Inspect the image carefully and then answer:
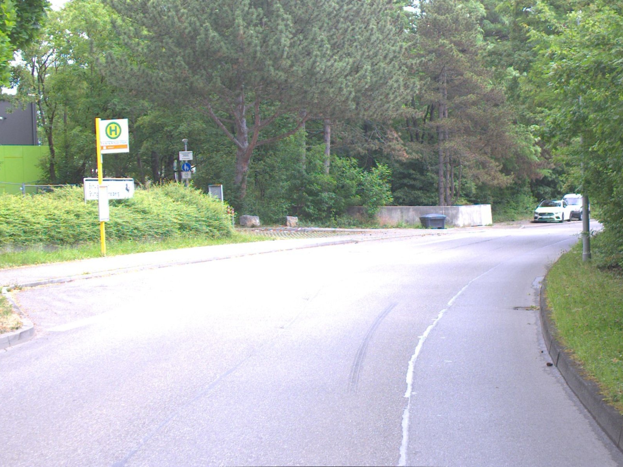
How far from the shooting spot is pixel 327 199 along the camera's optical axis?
2413 inches

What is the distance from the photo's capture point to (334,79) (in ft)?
177

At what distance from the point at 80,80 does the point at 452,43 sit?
20487mm

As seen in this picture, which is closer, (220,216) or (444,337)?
(444,337)

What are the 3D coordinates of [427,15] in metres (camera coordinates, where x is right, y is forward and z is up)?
(6.25, 71.85, 11.68)

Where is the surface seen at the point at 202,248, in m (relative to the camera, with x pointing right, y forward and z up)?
(-3.03, 37.14, -0.42)

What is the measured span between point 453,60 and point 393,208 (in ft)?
35.2

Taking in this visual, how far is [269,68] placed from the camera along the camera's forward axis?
54.0 m

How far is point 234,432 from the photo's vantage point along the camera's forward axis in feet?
29.4

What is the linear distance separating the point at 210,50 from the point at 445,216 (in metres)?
15.0

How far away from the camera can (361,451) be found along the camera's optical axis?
8.39 meters

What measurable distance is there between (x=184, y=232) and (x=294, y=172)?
1969 centimetres

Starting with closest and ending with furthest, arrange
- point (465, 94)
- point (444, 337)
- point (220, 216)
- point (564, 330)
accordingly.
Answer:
point (564, 330), point (444, 337), point (220, 216), point (465, 94)

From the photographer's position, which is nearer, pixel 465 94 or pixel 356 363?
pixel 356 363

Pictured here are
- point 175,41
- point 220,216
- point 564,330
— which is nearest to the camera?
point 564,330

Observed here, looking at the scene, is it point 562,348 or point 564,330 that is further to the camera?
point 564,330

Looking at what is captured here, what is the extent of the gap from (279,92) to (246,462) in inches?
2148

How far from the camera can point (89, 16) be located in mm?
71443

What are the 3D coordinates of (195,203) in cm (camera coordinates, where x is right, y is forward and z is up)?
(-371, 4257, 95)

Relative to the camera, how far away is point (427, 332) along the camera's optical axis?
15.8m

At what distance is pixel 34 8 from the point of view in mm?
13950

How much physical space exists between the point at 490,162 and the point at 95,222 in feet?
128

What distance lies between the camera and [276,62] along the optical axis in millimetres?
54471
